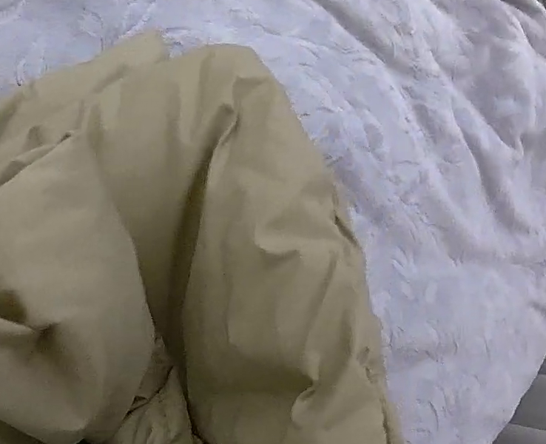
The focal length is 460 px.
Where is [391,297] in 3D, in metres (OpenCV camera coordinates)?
(0.082, 0.049, 0.305)

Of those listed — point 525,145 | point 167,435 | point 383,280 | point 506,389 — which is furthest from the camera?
point 525,145

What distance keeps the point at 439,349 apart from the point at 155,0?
309 mm

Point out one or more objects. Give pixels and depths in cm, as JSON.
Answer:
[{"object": "beige puffer jacket", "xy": [1, 296], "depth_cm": 7.2}]

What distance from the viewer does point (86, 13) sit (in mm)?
218

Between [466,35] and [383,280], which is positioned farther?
[466,35]

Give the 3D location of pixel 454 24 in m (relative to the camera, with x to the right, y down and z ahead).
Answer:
(0.187, -0.211, 0.416)

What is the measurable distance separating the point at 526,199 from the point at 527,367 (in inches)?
6.78

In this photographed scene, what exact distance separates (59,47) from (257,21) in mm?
134

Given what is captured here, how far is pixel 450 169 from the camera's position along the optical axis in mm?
365

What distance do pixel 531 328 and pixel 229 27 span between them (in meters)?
0.39

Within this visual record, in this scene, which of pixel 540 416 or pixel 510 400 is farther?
pixel 540 416

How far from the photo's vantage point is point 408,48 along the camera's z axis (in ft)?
1.21

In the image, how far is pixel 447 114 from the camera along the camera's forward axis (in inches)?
14.75

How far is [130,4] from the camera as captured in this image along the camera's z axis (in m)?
0.24

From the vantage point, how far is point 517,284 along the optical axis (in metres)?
0.40

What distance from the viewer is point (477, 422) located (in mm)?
341

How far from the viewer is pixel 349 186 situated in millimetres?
304
